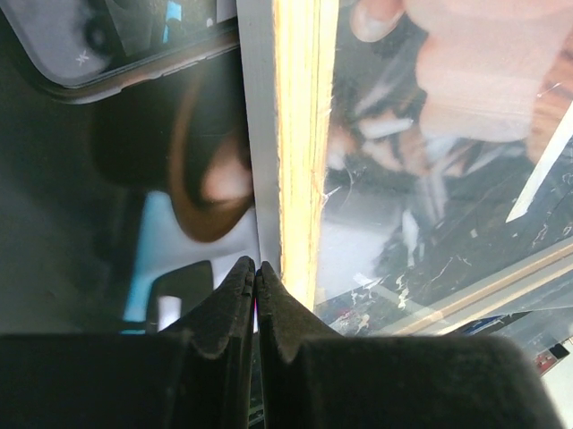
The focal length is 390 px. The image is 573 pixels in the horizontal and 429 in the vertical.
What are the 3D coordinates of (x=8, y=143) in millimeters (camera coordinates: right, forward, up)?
(-67, 89, 17)

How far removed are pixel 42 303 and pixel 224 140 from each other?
3.31 inches

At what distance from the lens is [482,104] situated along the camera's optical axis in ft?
0.546

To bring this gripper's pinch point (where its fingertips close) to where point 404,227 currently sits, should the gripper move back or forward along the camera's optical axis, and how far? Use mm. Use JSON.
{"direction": "forward", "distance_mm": 58}

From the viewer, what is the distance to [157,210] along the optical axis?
0.405ft

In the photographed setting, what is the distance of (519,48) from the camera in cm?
15.4

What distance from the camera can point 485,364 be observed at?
0.106 feet

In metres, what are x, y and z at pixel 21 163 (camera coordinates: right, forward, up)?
(-0.067, 0.093, 0.013)

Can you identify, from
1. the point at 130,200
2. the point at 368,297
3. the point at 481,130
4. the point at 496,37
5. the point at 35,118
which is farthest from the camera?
the point at 368,297

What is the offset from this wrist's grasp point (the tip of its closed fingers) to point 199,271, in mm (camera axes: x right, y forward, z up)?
(-22, 5, -4)

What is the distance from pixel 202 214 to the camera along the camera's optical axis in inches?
5.27

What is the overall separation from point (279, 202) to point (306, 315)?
5.7 cm

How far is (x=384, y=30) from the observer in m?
0.118

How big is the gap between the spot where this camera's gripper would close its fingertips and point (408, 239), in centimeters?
10.5

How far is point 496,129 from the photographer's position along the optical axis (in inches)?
7.26

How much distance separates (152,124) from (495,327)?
1.661 feet

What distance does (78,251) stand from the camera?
11.9cm

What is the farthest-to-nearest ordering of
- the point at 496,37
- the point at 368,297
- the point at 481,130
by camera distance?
1. the point at 368,297
2. the point at 481,130
3. the point at 496,37

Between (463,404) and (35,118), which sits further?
(35,118)

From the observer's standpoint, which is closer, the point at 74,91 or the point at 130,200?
the point at 74,91

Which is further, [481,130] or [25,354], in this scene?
[481,130]

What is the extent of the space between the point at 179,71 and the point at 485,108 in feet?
0.437

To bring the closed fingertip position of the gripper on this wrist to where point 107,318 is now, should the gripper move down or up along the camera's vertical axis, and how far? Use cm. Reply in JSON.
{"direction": "down", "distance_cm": 2.2}

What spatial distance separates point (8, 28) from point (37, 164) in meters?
0.033

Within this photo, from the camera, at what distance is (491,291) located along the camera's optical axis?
368mm

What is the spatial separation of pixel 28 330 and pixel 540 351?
939 millimetres

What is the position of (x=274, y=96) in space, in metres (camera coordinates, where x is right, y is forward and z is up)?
(-0.004, 0.110, 0.034)
